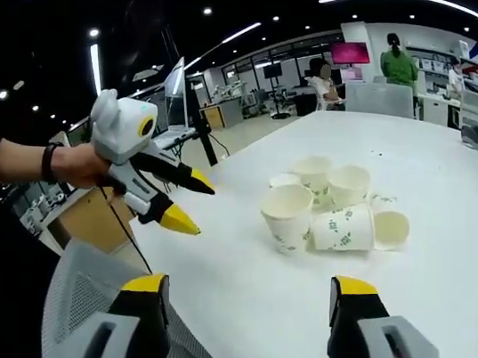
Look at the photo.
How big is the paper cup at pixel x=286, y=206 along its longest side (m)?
0.099 meters end to end.

